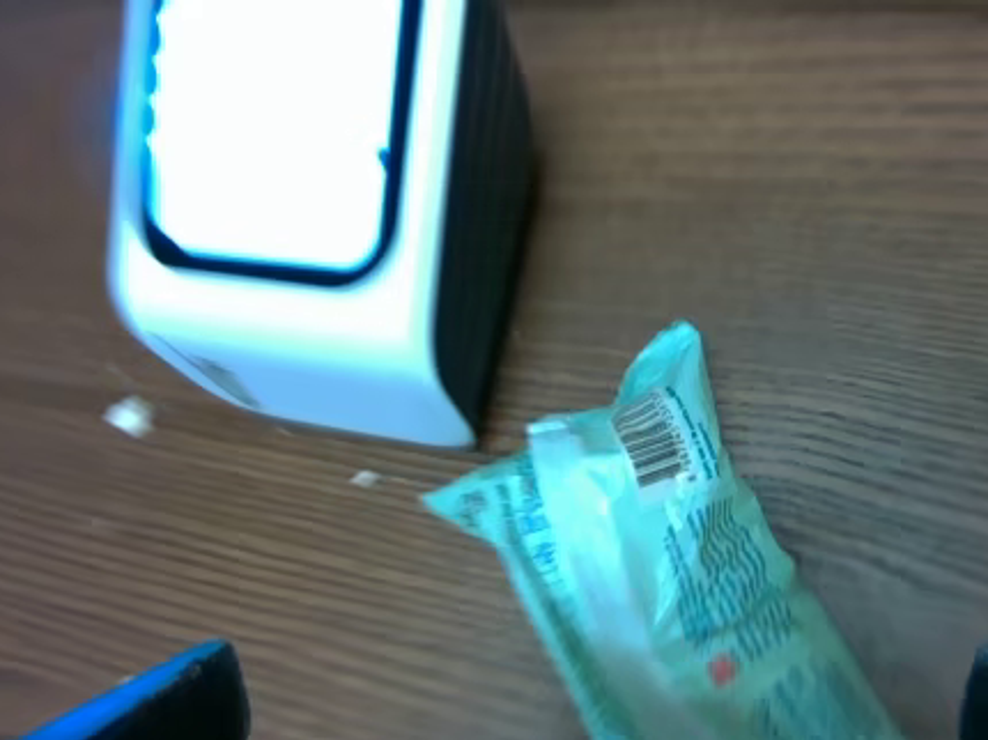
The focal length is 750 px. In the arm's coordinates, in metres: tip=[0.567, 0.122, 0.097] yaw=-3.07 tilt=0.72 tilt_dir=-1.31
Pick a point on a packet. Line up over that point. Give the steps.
Packet: at (741, 731)
Going straight down, the gripper lands at: (653, 659)
Offset right in the picture ≈ 0.019 m
Offset up in the picture ≈ -0.014 m
Picture right, in the arm's axes = (cos(yaw), sin(yaw)) = (cos(-3.07), sin(-3.07)) = (-0.997, -0.072)
Picture up, in the arm's axes = (-sin(yaw), cos(yaw)) = (0.072, -0.997)
Move = offset right × picture right + offset up × picture up = 0.019 × (-0.997, -0.072) + (-0.014) × (0.072, -0.997) = (-0.020, 0.013) m
Target = tip + move = (0.567, 0.122) + (-0.020, 0.013) = (0.547, 0.135) m
Length of the move = √((-0.020)² + 0.013²) = 0.024 m
Lined up before moving (within 0.02 m)? 0.024 ≥ 0.02, so no
